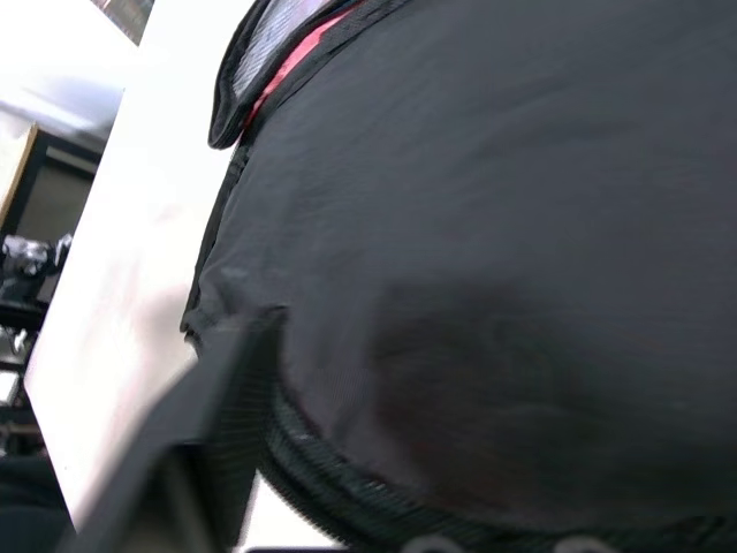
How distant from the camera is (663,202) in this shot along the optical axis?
3.29 inches

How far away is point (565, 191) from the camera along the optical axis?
0.308 feet

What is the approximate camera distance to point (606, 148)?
9.3cm

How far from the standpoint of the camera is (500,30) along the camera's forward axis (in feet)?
0.40

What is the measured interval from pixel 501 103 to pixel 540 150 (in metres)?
0.02

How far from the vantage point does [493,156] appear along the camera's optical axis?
0.11 m

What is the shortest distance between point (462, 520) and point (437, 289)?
47mm

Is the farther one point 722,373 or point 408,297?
point 408,297

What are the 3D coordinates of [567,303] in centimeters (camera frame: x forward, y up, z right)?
(8.6, -0.5, 3.9)

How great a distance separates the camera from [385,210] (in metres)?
0.13

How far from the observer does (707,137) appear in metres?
0.10

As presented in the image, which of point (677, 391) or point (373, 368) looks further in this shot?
point (373, 368)

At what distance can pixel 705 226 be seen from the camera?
0.256 feet

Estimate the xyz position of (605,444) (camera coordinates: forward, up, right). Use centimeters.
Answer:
(7.9, -2.9, 4.2)

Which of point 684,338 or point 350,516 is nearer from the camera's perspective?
point 684,338

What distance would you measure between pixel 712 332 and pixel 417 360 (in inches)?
2.15

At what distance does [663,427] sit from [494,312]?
0.113ft

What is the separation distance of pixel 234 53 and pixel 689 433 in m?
0.33

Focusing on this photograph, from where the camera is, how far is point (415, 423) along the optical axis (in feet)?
0.33

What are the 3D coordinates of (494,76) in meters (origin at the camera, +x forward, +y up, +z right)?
(0.116, 0.051, 0.034)

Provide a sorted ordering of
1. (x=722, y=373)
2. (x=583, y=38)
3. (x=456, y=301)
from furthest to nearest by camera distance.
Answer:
(x=583, y=38) > (x=456, y=301) > (x=722, y=373)

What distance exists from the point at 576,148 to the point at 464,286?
0.04 m

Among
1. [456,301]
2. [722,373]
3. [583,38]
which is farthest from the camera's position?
[583,38]
